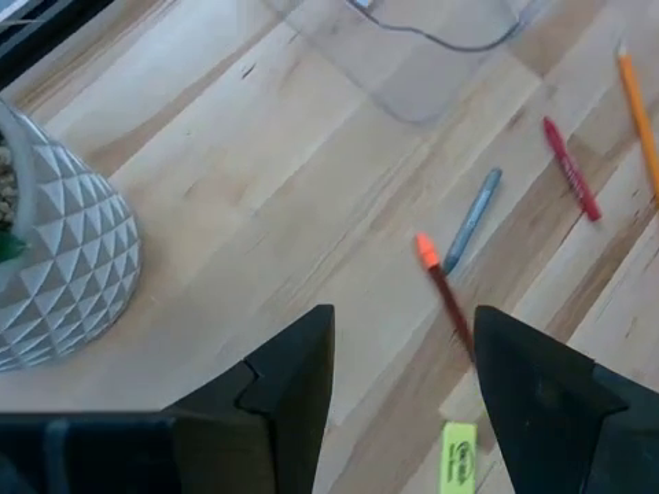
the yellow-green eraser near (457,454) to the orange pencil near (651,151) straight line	272mm.
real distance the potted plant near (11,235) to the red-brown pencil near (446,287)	236mm.
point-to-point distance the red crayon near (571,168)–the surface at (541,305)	107mm.
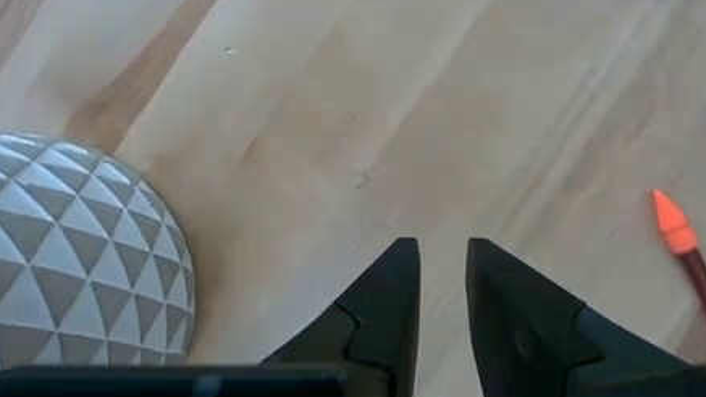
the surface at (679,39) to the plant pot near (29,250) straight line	221mm.
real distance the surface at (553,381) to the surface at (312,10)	175mm.
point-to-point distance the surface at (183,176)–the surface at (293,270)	58mm.
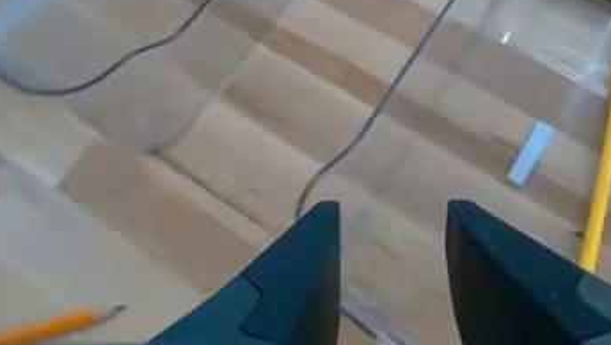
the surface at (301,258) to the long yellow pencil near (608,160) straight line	286mm.
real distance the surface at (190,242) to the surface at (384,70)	147mm.
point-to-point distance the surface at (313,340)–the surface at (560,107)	298mm.
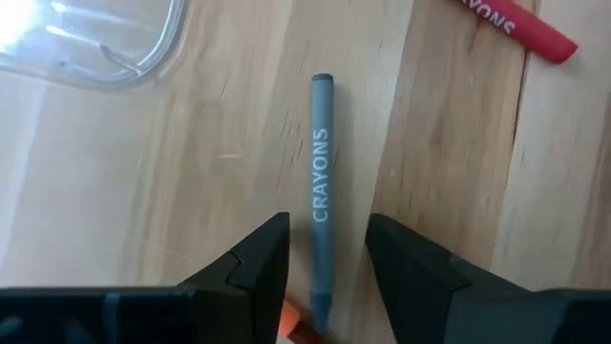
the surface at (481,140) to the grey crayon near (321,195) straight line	54mm.
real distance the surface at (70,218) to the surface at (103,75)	52mm.
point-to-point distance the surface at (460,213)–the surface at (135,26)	128mm.
